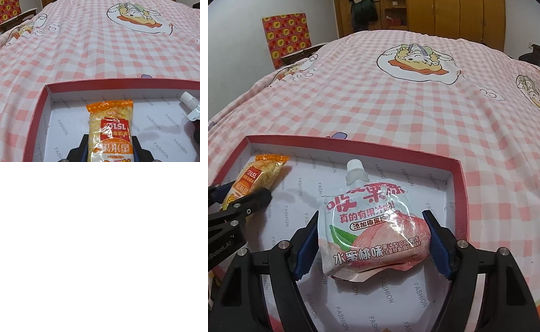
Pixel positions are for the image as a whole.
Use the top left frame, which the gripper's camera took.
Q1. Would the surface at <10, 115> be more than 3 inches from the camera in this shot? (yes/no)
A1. Yes.

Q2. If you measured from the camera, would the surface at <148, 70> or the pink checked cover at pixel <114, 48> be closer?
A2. surface at <148, 70>

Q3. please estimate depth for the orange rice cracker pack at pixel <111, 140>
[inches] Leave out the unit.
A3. 3.5

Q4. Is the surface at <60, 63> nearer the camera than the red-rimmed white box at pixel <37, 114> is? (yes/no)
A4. No.

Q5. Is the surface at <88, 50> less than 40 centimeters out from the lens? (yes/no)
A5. Yes.

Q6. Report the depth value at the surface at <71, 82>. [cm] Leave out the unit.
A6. 13.8

